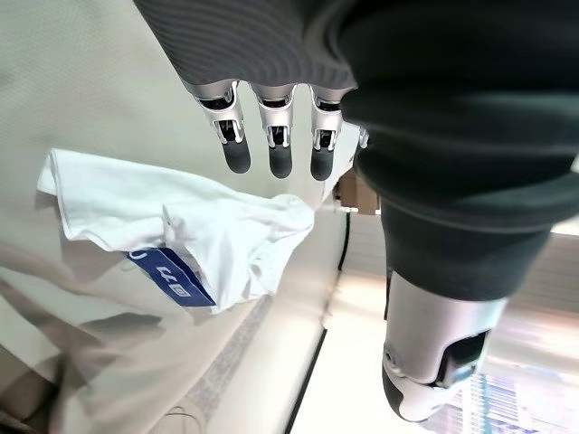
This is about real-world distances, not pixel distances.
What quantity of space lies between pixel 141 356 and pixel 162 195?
0.230m

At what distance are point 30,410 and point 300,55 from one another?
577 mm

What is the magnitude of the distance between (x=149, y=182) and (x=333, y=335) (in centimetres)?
236.5

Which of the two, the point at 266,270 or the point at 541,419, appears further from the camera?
the point at 541,419

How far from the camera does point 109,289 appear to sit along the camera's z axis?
30.5 centimetres

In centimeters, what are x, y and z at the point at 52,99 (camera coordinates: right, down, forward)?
(-19.4, -10.6, 21.7)

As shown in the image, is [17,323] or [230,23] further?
[17,323]

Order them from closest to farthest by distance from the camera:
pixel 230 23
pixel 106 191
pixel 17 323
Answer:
1. pixel 230 23
2. pixel 106 191
3. pixel 17 323

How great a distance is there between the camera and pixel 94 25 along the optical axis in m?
0.213

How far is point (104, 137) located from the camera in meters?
0.242

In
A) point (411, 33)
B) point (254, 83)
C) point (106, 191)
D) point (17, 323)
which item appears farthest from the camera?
point (17, 323)

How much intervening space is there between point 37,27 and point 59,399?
46.3cm

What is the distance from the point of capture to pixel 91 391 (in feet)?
1.267

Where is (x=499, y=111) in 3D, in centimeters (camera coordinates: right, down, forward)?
(2.8, -1.7, 4.0)

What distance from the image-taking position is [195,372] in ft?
1.473

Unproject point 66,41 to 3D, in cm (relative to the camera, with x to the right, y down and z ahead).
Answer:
(-17.7, -14.6, 20.7)

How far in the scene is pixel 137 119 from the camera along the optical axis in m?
0.256

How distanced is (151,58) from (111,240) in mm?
168

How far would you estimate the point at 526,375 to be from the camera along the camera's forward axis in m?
1.787

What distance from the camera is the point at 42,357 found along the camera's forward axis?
375 millimetres

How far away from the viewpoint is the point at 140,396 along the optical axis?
0.409 metres

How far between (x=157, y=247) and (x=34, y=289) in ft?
0.491

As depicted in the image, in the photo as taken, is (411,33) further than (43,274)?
No
